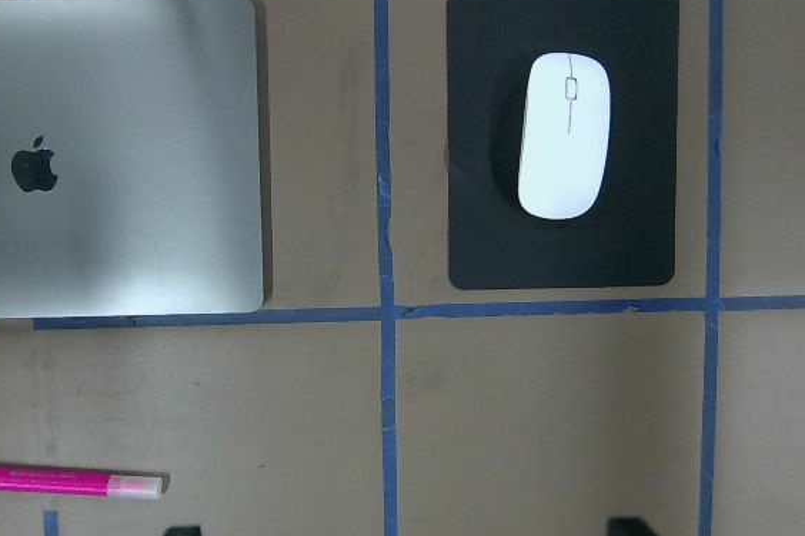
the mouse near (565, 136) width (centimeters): 5.9
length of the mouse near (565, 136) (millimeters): 110
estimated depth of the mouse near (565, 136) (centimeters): 44.7
